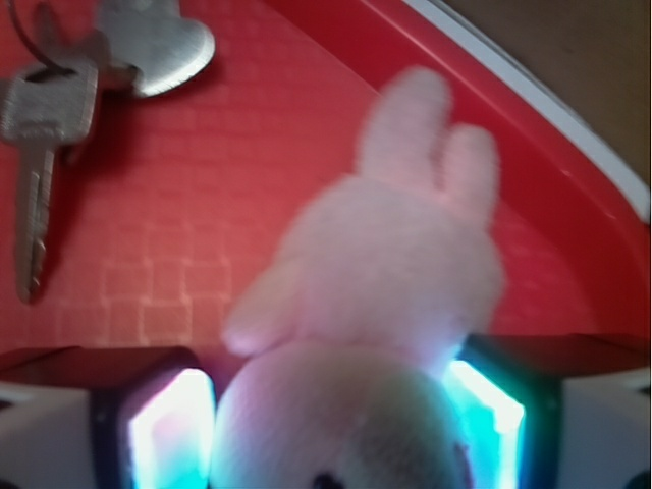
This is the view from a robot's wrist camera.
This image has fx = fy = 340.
Between point (559, 108) and point (102, 72), the one that lies farther from the camera is point (559, 108).
The camera sees point (51, 103) at a depth of 7 cm.
Relative to the camera, point (114, 289) sits at a depth of 7 cm.
Along the camera's viewing axis, point (618, 44) is 9 cm out.
